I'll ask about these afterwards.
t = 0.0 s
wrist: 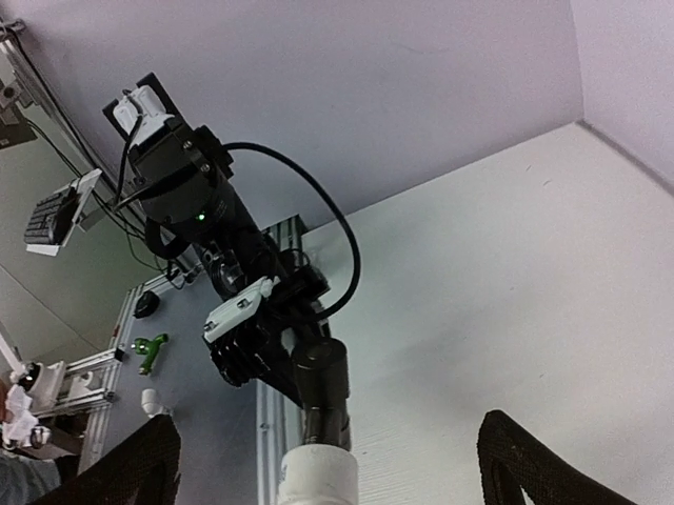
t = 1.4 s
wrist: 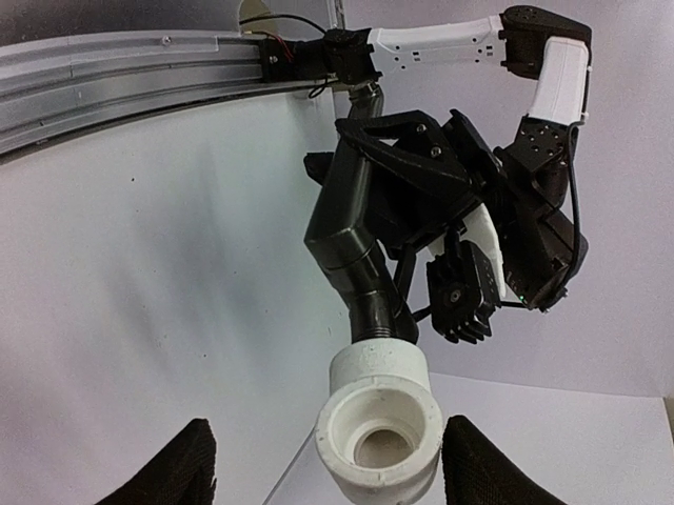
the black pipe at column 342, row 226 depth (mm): 145
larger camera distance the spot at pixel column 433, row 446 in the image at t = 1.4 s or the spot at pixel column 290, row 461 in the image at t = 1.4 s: spot at pixel column 290, row 461 in the image at t = 1.4 s
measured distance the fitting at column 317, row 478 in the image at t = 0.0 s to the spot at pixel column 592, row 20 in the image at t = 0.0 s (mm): 870
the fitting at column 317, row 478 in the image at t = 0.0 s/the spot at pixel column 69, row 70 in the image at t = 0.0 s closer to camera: fitting at column 317, row 478 in the image at t = 0.0 s
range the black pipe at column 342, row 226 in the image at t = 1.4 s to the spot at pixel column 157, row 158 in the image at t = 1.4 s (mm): 309
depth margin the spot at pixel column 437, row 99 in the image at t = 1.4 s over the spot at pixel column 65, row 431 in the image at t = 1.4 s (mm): 391
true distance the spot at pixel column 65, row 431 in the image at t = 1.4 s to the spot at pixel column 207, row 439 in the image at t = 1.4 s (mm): 317
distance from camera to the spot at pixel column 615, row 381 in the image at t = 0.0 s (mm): 332
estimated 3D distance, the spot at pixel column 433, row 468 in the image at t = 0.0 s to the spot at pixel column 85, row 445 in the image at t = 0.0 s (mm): 736
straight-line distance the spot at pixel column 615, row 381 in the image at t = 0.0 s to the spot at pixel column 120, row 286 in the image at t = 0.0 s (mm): 1707
